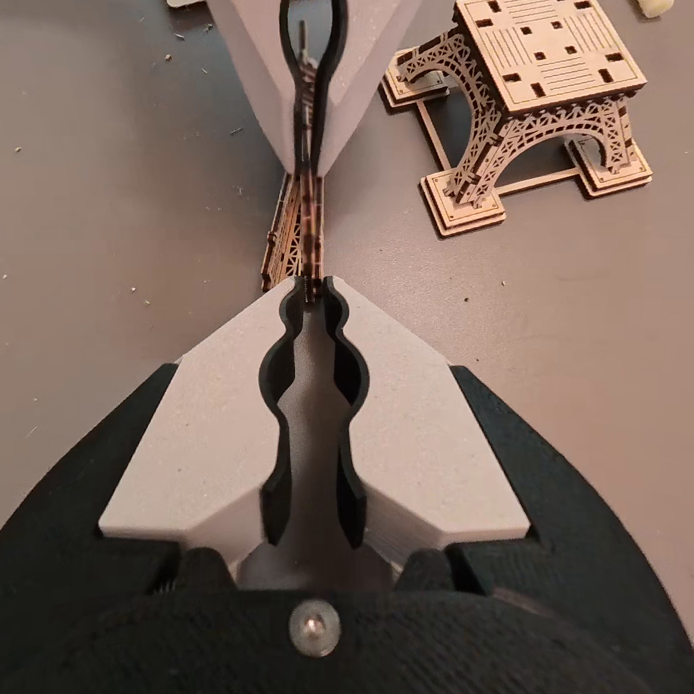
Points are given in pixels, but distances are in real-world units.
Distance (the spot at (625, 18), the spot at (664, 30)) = 1.7 cm.
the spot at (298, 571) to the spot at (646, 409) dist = 12.4 cm.
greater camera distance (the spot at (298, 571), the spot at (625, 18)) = The spot at (625, 18).
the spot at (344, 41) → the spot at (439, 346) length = 9.6 cm.
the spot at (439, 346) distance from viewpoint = 15.6 cm.
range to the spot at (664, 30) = 19.4 cm.
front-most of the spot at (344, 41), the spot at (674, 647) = The spot at (674, 647).
